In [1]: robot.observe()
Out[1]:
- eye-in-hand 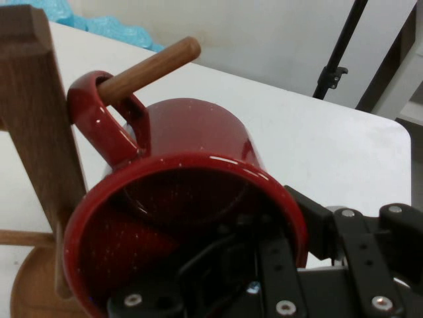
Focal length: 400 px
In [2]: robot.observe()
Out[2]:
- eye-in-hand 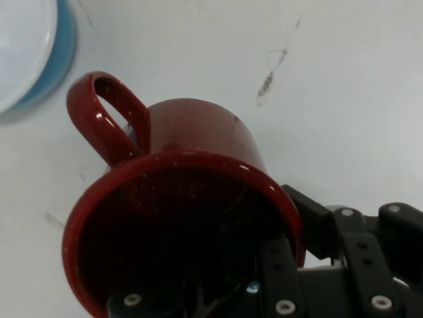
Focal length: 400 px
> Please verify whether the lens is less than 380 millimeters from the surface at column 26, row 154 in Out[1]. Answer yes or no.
Yes.
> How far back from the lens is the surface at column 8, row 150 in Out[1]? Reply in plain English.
That's 461 millimeters.
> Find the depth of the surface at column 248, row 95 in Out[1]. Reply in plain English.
Looks like 580 millimeters.
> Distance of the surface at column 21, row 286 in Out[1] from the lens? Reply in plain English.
Estimated at 359 millimeters.
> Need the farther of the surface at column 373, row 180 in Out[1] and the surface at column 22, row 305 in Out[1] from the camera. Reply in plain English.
Looks like the surface at column 373, row 180 in Out[1].
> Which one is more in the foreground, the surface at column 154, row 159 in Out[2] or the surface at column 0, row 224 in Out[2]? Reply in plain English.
That's the surface at column 154, row 159 in Out[2].
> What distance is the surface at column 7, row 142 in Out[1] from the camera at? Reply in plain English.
Roughly 467 millimeters.
